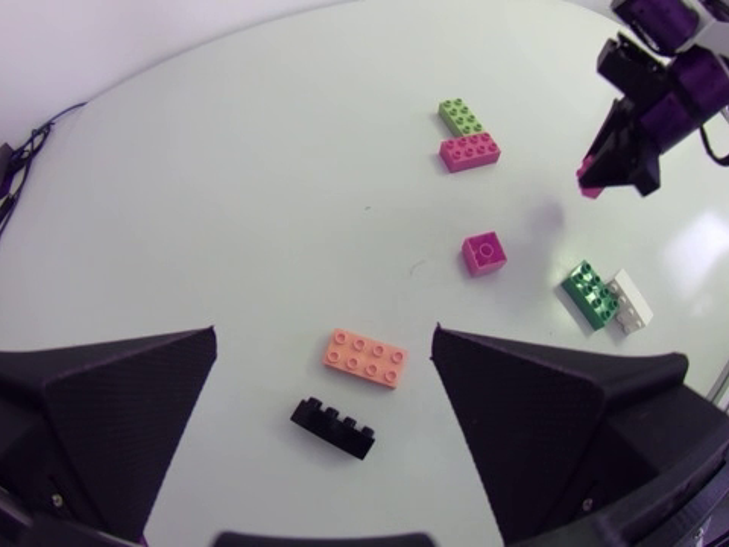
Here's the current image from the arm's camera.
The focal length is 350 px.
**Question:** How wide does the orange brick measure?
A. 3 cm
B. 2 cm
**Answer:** A

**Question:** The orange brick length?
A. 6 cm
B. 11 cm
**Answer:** A

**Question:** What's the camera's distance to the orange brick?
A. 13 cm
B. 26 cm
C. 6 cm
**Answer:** B

